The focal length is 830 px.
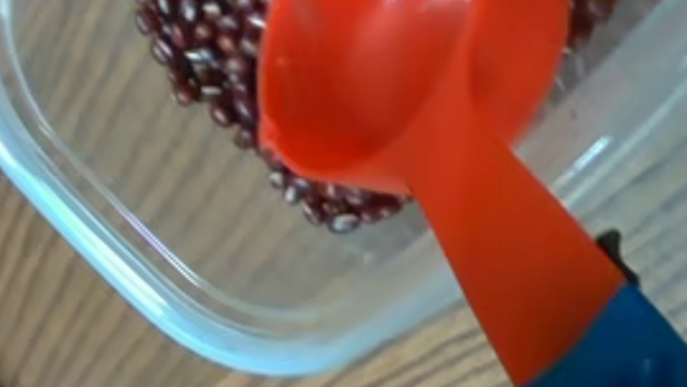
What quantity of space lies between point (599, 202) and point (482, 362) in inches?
2.46

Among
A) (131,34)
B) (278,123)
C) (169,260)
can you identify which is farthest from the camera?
(169,260)

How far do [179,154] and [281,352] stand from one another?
0.108m

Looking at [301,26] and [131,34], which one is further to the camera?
[131,34]

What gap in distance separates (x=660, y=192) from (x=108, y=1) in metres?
0.161

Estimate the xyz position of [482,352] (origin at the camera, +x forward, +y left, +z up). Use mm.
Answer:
(236, -39, -45)

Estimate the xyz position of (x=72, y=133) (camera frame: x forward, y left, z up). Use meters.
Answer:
(0.268, 0.088, 0.020)

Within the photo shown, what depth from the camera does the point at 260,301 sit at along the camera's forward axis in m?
0.264

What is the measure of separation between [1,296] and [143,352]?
0.215 ft

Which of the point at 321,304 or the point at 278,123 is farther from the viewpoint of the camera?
the point at 321,304

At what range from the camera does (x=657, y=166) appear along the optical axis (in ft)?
0.632

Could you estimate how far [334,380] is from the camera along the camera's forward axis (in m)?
0.265

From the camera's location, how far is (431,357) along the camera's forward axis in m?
0.244

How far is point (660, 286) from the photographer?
20.5cm

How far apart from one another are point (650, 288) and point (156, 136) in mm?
148

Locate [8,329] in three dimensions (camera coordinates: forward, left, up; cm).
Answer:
(32.6, 13.0, -5.2)

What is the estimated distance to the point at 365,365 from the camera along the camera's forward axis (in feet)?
0.840

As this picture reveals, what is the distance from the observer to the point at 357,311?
0.154m

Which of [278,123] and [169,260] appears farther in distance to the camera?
[169,260]

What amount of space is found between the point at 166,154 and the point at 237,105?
0.063 metres

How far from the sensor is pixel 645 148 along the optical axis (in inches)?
7.55

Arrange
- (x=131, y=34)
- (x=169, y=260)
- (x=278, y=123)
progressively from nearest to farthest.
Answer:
(x=278, y=123)
(x=131, y=34)
(x=169, y=260)

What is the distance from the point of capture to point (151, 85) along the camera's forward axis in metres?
0.247
